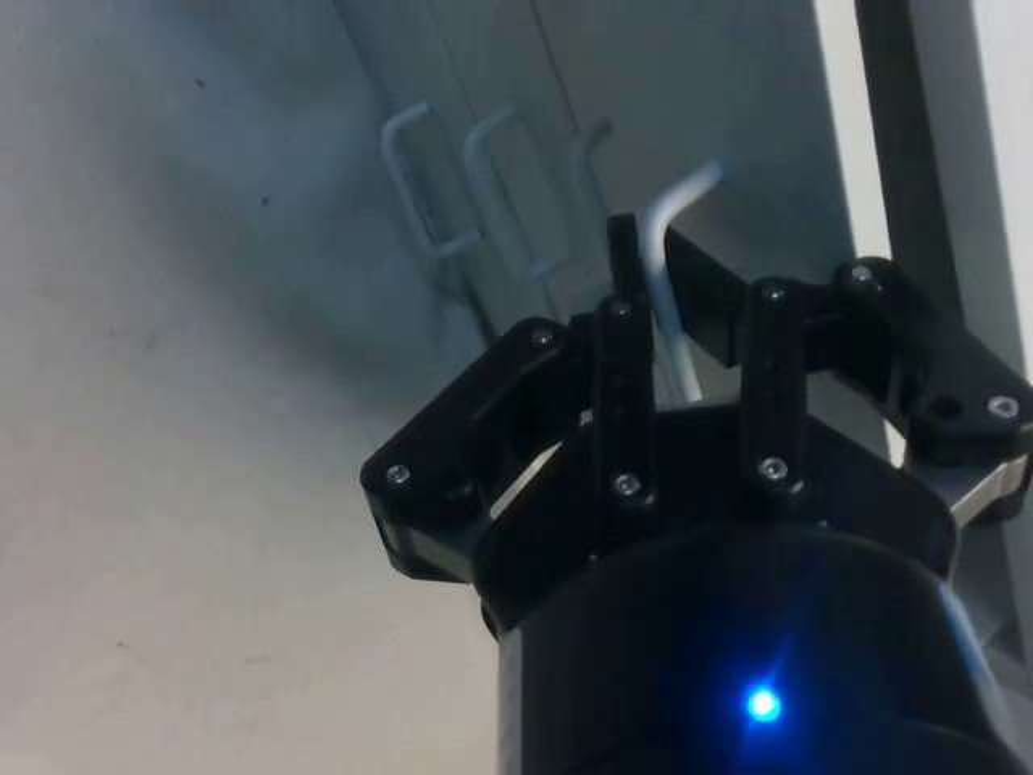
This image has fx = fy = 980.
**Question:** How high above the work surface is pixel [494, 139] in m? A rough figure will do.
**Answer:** 0.11m

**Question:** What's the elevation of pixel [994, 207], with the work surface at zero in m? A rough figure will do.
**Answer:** 0.33m

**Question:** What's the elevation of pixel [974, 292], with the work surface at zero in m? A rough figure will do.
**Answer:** 0.32m

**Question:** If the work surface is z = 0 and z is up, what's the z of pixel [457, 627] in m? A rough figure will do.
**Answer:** 0.00m

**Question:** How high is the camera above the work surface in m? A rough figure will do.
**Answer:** 0.48m

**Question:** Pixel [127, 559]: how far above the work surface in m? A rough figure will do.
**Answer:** 0.00m

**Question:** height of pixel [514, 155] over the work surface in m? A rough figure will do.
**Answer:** 0.12m

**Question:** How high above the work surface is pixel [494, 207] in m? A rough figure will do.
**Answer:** 0.10m

